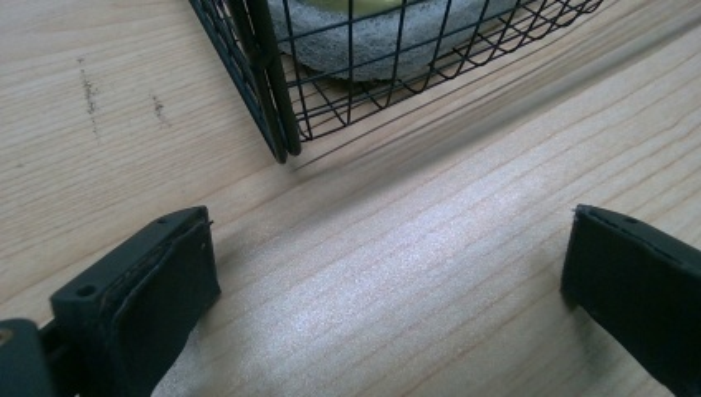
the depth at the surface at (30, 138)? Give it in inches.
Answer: 4.7 inches.
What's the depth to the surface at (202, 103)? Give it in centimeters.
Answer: Its depth is about 12.5 centimeters.
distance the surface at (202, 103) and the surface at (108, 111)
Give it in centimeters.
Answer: Somewhere around 3.3 centimeters.
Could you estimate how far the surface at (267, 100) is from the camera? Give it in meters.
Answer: Roughly 0.078 meters from the viewpoint.
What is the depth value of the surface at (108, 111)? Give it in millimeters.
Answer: About 124 millimeters from the camera.
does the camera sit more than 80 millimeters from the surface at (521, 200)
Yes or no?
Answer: yes
